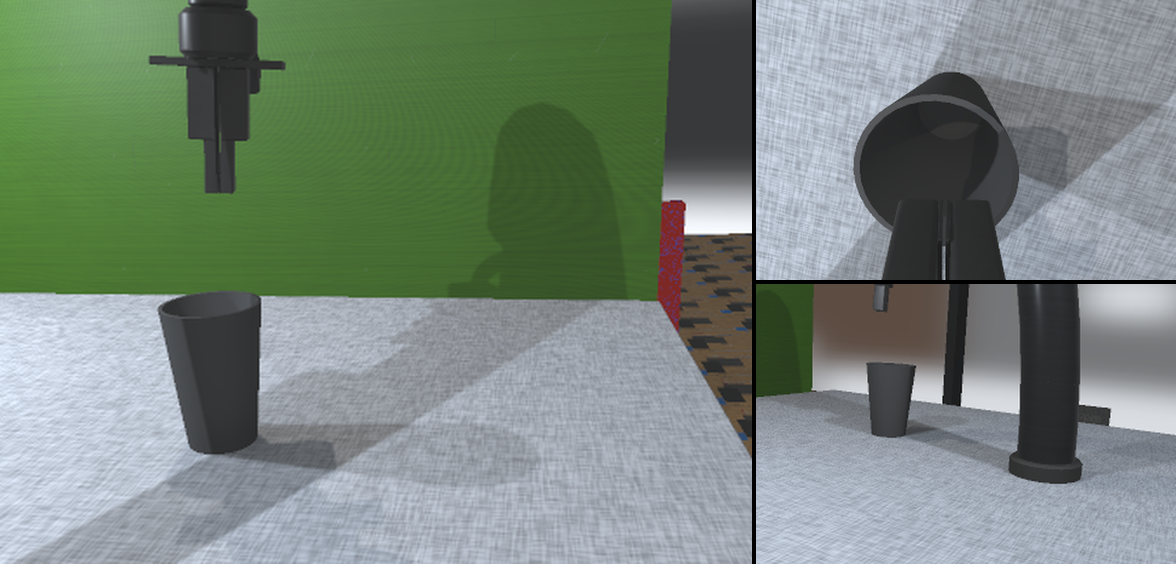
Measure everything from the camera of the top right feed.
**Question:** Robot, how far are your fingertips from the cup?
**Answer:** 6.9 in

